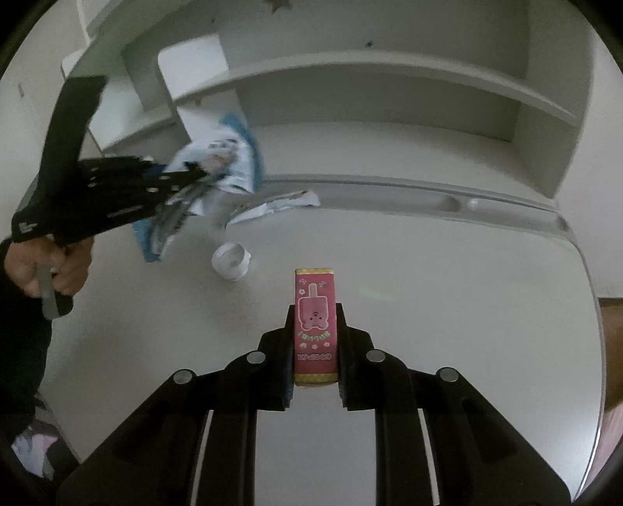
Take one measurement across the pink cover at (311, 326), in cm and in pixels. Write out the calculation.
Actual span ≈ 1.7 cm
Edges: (294, 326), (336, 326)
Apparent span = 336 - 294 = 42 px
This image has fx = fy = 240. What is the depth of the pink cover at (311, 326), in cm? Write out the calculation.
Distance from the camera = focal length · actual span / apparent span = 240 · 1.7 / 42 = 9.7 cm
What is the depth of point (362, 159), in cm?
25.6
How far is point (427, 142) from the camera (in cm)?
26.6
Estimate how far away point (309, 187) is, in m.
0.24
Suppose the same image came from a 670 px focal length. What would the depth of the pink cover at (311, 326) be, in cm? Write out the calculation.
Distance from the camera = focal length · actual span / apparent span = 670 · 1.7 / 42 = 27.1 cm
